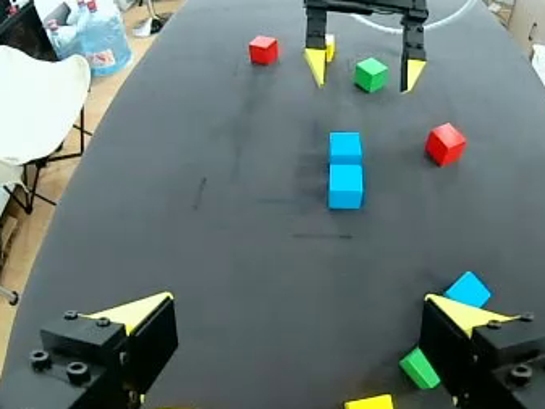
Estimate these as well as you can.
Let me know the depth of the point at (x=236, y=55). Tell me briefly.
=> Depth: 487 millimeters.
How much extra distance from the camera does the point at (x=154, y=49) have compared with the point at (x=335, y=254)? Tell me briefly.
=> 231 millimeters more distance.
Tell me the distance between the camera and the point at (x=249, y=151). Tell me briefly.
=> The camera is 375 millimeters from the point at (x=249, y=151).
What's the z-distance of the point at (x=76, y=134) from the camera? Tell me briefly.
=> About 1482 millimeters from the camera.
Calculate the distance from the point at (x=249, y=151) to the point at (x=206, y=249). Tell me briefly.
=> Straight line: 124 millimeters.
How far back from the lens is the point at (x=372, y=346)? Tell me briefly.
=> About 249 millimeters.
